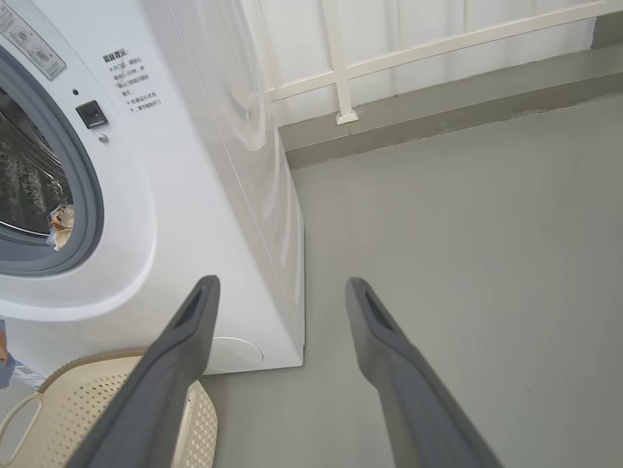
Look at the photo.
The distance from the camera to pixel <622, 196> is 63 cm.
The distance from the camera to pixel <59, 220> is 38 cm.
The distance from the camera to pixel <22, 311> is 41 cm.
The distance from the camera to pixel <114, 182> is 30 cm.
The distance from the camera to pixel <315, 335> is 54 cm.
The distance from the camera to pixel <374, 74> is 100 cm.
